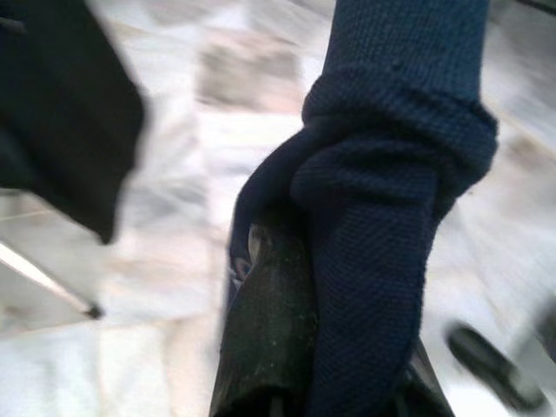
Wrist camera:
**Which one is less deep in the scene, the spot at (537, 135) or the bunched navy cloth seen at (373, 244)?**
the bunched navy cloth seen at (373, 244)

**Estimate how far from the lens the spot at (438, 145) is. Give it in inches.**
~2.3 in

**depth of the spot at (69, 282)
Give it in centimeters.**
~82.0 cm

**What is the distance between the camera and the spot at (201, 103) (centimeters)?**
~101.7 cm

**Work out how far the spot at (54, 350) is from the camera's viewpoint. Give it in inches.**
~29.9 in

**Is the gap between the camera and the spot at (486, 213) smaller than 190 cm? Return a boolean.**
true

